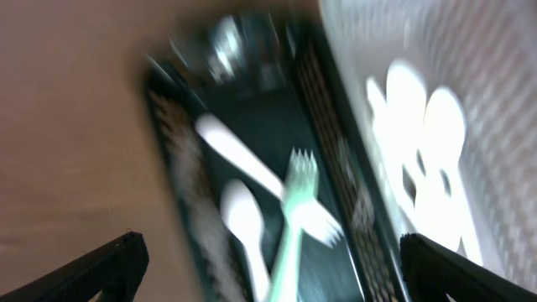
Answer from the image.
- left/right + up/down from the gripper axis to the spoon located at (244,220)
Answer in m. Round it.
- 0.02 m to the left, 0.09 m down
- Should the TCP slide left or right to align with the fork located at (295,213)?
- Right
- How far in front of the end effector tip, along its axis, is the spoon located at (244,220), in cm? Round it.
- Approx. 12 cm
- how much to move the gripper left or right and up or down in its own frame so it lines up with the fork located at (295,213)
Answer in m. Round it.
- 0.02 m to the right, 0.09 m down
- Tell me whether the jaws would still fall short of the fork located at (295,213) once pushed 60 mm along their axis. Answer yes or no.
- Yes
